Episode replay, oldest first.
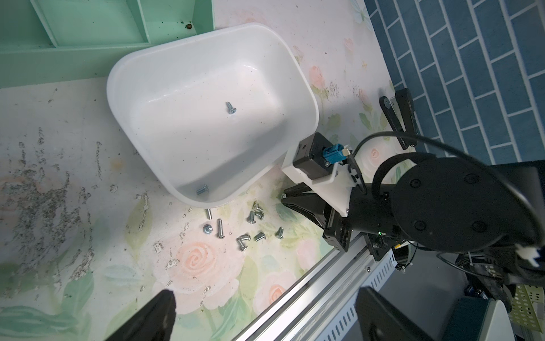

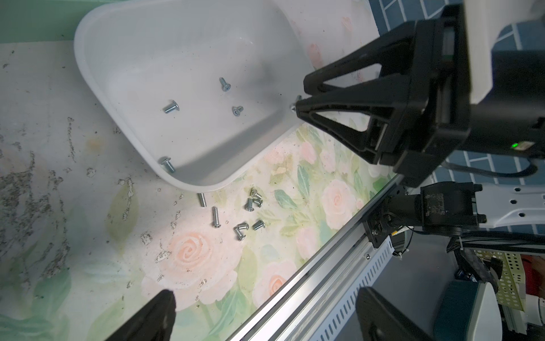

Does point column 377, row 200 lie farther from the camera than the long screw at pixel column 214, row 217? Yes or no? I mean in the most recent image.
yes
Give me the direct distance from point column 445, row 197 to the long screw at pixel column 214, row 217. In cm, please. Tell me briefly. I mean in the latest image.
About 38 cm.
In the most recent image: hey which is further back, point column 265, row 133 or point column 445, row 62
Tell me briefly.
Point column 265, row 133 lies farther out.
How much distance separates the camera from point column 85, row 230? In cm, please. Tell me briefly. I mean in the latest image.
I'd say 18 cm.
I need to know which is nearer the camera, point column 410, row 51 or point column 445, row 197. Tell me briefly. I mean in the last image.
Point column 410, row 51 is in front.
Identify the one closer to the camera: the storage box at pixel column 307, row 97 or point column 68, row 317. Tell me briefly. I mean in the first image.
Closer: point column 68, row 317
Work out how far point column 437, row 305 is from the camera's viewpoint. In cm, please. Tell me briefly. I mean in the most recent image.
It's 53 cm away.
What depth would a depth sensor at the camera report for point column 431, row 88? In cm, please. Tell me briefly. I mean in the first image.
About 55 cm.
